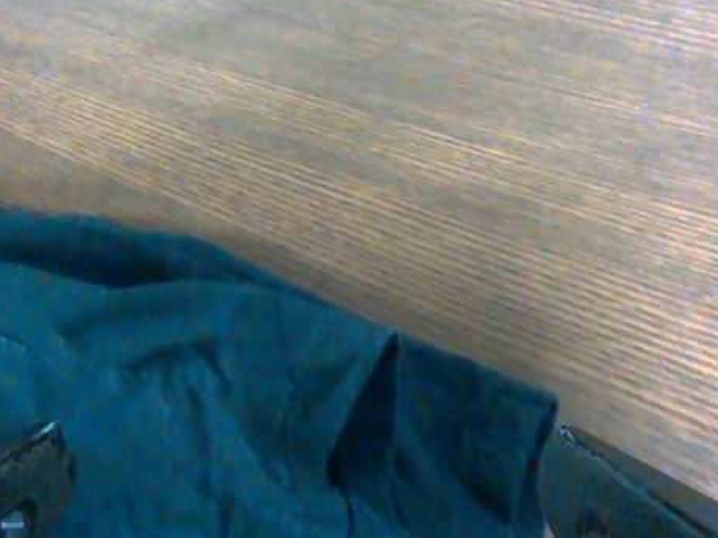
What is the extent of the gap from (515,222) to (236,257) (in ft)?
0.298

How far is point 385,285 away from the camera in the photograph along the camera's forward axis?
16.1 cm

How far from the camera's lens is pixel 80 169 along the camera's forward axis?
0.196 meters

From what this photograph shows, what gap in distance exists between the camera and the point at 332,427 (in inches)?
5.60

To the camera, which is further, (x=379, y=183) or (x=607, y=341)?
(x=379, y=183)

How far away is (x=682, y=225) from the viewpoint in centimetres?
15.7

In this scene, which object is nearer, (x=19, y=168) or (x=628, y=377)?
(x=628, y=377)

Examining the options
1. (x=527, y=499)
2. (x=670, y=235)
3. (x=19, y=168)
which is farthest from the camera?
(x=19, y=168)

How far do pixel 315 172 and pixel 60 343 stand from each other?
105mm

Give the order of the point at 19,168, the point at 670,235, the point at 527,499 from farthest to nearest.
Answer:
the point at 19,168 > the point at 670,235 > the point at 527,499

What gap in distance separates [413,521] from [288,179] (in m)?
0.115

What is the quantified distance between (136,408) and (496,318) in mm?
113

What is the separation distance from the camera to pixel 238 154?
187 mm

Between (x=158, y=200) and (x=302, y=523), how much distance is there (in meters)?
0.122

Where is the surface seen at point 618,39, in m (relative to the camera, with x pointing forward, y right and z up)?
(0.183, 0.089, 0.079)

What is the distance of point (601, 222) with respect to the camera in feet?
0.524

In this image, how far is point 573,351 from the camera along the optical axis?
0.483 feet

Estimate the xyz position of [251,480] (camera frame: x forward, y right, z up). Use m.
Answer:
(0.141, -0.031, -0.060)

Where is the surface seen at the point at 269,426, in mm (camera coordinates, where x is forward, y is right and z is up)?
(145, -26, -45)

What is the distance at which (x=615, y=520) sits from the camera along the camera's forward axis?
0.261 feet

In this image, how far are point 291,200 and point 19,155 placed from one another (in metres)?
0.128

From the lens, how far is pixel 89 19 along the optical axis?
0.229 meters

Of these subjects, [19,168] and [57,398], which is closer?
[57,398]
